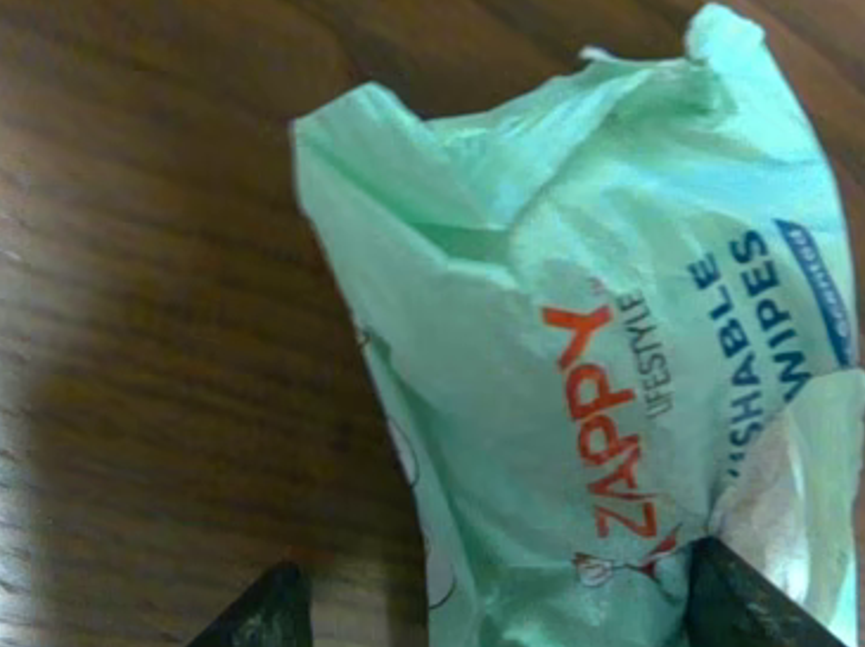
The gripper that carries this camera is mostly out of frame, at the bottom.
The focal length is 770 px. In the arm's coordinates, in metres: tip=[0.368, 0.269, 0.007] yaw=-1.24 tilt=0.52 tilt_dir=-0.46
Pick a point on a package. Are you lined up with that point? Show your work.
Package: pixel (584, 238)
Spot straight below the gripper: (477, 624)
Error right in the image ≈ 0.010 m
Error up in the image ≈ 0.047 m
Image right, in the arm's axes = (cos(yaw), sin(yaw)) = (cos(-1.24), sin(-1.24)) = (0.325, -0.946)
Image up, in the arm's axes = (-sin(yaw), cos(yaw)) = (0.946, 0.325)
Move = error right · image right + error up · image up = 0.010 · (0.325, -0.946) + 0.047 · (0.946, 0.325) = (0.048, 0.006) m
New position = tip + move = (0.368, 0.269) + (0.048, 0.006) = (0.416, 0.275) m
Distance to move = √(0.048² + 0.006²) = 0.048 m
Lined up (within 0.02 m)? 0.048 ≥ 0.02, so no
